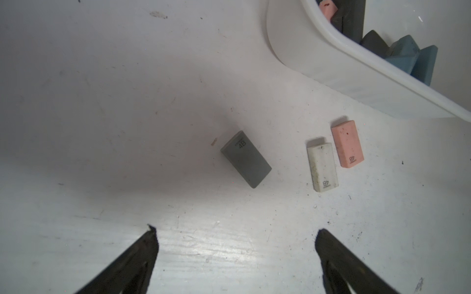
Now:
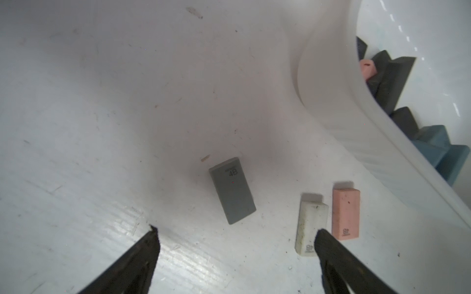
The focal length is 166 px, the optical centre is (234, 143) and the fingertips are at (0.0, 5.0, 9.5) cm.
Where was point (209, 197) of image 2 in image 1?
[228, 173]
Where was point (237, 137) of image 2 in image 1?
[235, 114]
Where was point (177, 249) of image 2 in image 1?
[218, 225]
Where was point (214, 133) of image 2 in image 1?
[214, 117]
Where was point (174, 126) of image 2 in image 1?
[177, 124]
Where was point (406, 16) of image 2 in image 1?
out of view
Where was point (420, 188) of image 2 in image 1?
[401, 95]
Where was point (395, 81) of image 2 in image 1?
[355, 11]
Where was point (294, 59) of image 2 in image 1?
[262, 24]
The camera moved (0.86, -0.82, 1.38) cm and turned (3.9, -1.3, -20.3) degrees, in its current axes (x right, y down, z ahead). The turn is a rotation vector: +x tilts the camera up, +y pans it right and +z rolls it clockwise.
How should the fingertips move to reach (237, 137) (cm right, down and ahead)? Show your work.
In image 1: (235, 114)
Lens distortion: small, but non-square pixels can throw off triangulation
Estimated depth ≈ 13.9 cm
Right of the camera = (x - centre x) * depth / focal length = (237 - 234) * 13.9 / 166 = 0.3 cm
Down from the camera = (y - centre y) * depth / focal length = (137 - 143) * 13.9 / 166 = -0.5 cm
Offset = (right, down, depth) - fingertips = (0.3, -0.5, 13.9) - (0.0, 5.0, 9.5) = (0.3, -5.5, 4.4) cm
Is that point where the fingertips would close? no
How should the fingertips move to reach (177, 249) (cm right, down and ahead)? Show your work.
In image 1: (218, 225)
Lens distortion: small
Corrected for the turn = (218, 225) rotated by (-3.9, 1.3, 20.3) degrees = (191, 228)
Shift in y = 228 - 249 = -21 px
Pixels from centre = 228 - 143 = 85 px
Depth = (focal length * move down - pixels from centre * move ahead) / shift = (166 * (-0.82) - 85 * 1.38) / (-21) = (-136.12 - 117.3) / (-21) = -253.42 / (-21) = 12.1 cm
Right of the camera ≈ -4.1 cm
Down from the camera ≈ 7.3 cm
Offset = (right, down, depth) - fingertips = (-4.1, 7.3, 12.1) - (0.0, 5.0, 9.5) = (-4.1, 2.3, 2.6) cm
Is that point where the fingertips would close? no
